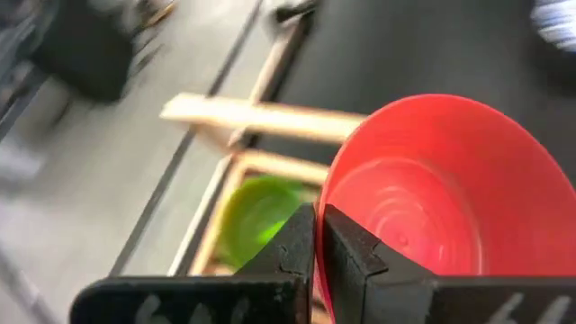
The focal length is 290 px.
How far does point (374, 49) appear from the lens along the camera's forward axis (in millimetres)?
454

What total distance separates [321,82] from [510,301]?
0.459 m

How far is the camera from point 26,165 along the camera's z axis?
99.01 inches

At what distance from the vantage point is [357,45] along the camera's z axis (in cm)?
47.0

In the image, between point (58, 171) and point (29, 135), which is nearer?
point (58, 171)

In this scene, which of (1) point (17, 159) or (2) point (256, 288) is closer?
(2) point (256, 288)

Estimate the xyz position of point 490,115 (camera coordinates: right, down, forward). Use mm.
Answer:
(93, -23, 134)

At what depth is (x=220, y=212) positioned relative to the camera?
37.2cm

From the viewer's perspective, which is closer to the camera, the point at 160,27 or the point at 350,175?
the point at 350,175

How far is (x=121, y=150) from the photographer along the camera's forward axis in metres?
2.077

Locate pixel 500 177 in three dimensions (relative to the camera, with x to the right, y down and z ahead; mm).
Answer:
(105, 7, 144)

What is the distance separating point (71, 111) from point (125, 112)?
73.9 cm

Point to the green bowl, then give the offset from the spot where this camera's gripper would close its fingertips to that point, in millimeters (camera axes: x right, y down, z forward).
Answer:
(254, 214), offset (-58, 47, 279)

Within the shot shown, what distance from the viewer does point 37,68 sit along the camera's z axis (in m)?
1.958

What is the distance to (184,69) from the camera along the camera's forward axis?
213.6 cm

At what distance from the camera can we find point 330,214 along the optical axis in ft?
0.308

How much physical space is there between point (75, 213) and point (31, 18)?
1.398 meters

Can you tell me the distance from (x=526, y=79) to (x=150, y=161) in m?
1.983
